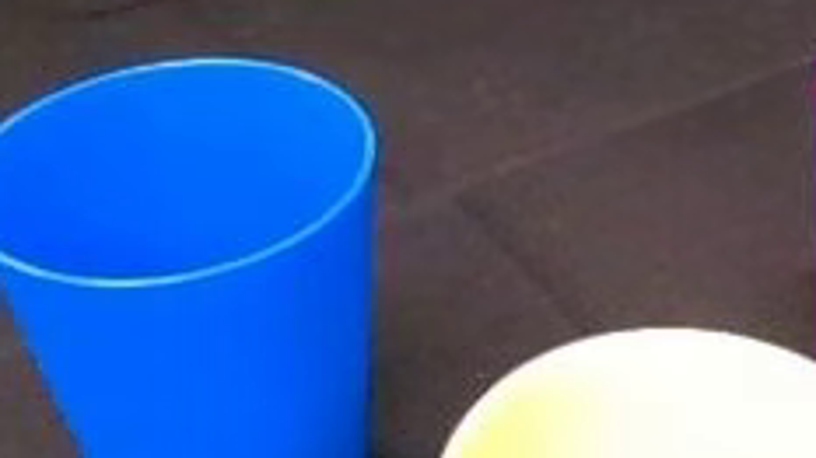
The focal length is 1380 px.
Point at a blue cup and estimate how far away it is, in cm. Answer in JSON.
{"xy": [166, 218], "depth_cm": 24.9}
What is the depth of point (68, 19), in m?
0.427
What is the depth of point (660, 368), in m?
0.175
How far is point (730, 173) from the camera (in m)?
0.361
